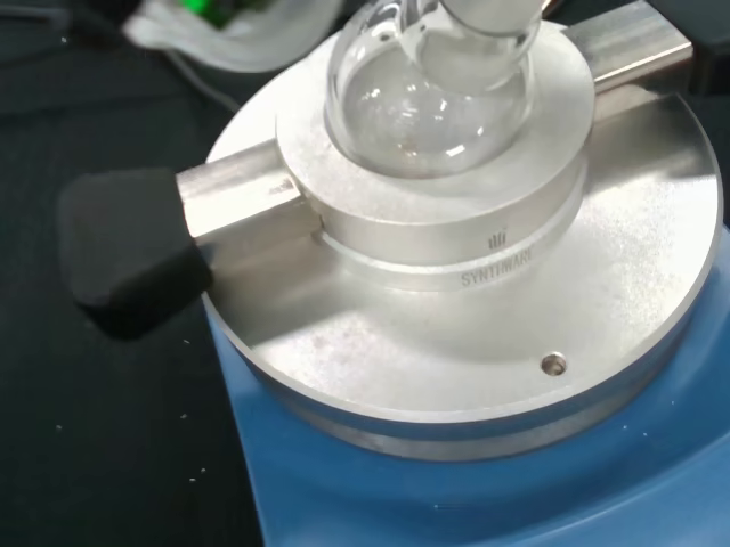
### What distance is the spot at <282, 396> from the camera at (centimeters)? A rough figure will do.
~18cm.

### What's the camera depth reading for the black end cap at <130, 251> (centimeters)? A rough figure will do.
~16cm.

### Could you tell me how far apart the spot at <525, 251> and the metal block at <439, 188> really are (centimeters)? A rough figure will do.
~3cm.

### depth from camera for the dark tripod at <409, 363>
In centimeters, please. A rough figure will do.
This photo doesn't show any dark tripod.

### please estimate depth for the round-bottom flask
In centimeters, please. A rough figure will do.
~16cm.

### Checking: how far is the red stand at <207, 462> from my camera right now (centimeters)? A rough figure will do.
I'd need a view that shows the red stand, and this one doesn't.

